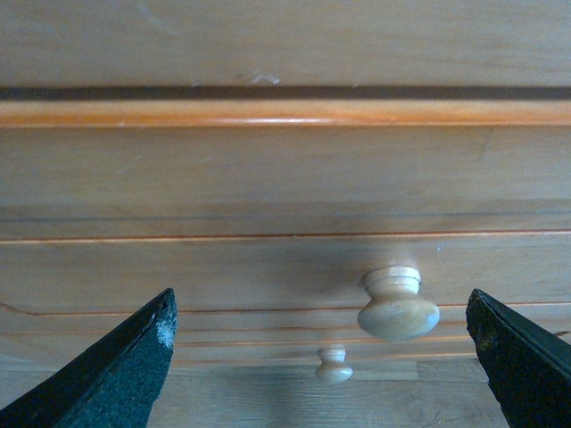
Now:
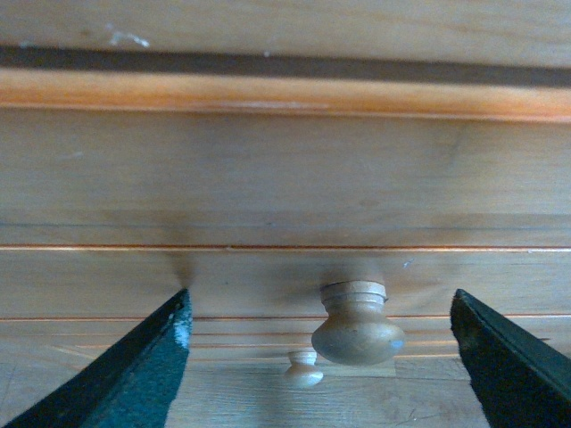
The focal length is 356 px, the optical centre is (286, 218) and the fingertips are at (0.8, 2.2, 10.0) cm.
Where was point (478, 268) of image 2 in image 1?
[500, 252]
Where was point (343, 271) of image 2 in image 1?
[385, 257]
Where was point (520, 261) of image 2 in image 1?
[537, 243]
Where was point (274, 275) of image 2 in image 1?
[326, 262]
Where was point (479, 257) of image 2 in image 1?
[501, 240]
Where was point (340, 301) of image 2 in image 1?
[381, 284]
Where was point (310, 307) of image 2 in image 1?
[350, 296]
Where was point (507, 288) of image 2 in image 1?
[526, 272]
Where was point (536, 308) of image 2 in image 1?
[555, 293]
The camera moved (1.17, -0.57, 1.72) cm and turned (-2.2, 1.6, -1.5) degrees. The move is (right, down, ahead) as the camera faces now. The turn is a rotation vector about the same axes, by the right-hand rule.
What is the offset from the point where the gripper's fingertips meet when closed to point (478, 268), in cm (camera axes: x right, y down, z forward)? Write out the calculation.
Same point in image 1: (500, 252)
Lens distortion: small
With the camera's turn undone = (500, 252) rotated by (2.2, -1.6, 1.5) degrees = (485, 243)
Parallax in y = 243 - 268 = -25 px
Pixels from centre = 243 - 218 = 25 px
Depth = (focal length · move down - pixels from centre · move ahead) / parallax = (356 · (-0.57) - 25 · 1.72) / (-25) = (-202.92 - 43) / (-25) = -245.92 / (-25) = 9.8 cm
Right of the camera = (x - centre x) · depth / focal length = (478 - 286) · 9.8 / 356 = 5.3 cm
Down from the camera = (y - centre y) · depth / focal length = (268 - 218) · 9.8 / 356 = 1.4 cm
Offset = (right, down, depth) - fingertips = (5.3, 1.4, 9.8) - (0.8, 2.2, 10.0) = (4.5, -0.8, -0.2) cm
Would closing now pinch that exact spot? maybe
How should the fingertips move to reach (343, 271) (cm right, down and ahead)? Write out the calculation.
Same point in image 1: (385, 257)
Lens distortion: small
With the camera's turn undone = (385, 257) rotated by (2.2, -1.6, 1.5) degrees = (373, 245)
Parallax in x = 373 - 343 = 30 px
Pixels from centre = 373 - 286 = 87 px
Depth = (focal length · move right - pixels from centre · move ahead) / parallax = (356 · 1.17 - 87 · 1.72) / 30 = (416.52 - 149.64) / 30 = 266.88 / 30 = 8.9 cm
Right of the camera = (x - centre x) · depth / focal length = (343 - 286) · 8.9 / 356 = 1.4 cm
Down from the camera = (y - centre y) · depth / focal length = (271 - 218) · 8.9 / 356 = 1.3 cm
Offset = (right, down, depth) - fingertips = (1.4, 1.3, 8.9) - (0.8, 2.2, 10.0) = (0.6, -0.9, -1.1) cm
Would closing now pinch that exact spot? maybe
